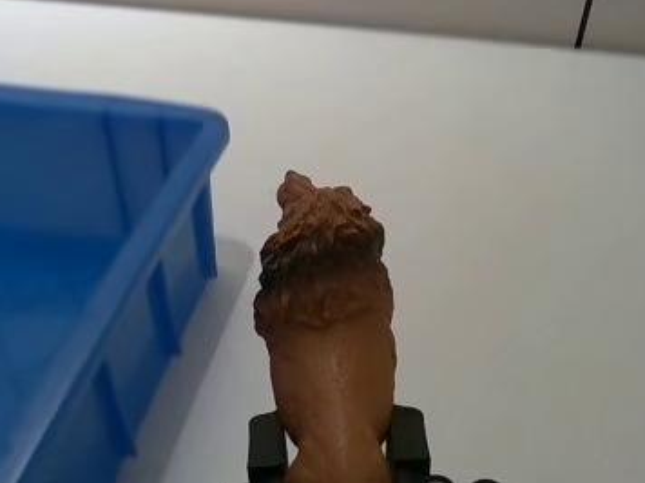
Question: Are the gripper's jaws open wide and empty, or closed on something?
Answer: The gripper is closed around a brown object.

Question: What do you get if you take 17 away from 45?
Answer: Taking 17 away from 45 leaves 28.

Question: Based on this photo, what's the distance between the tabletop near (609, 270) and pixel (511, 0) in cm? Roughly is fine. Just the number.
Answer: 25

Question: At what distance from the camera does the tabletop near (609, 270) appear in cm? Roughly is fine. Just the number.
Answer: 33

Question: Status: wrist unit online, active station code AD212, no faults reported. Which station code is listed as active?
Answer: AD212

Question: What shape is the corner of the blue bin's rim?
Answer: The corner of the rim is rounded.

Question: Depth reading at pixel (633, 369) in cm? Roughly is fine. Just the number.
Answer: 28

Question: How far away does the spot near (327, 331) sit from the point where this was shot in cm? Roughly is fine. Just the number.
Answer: 16

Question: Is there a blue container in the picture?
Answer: Yes, there is.

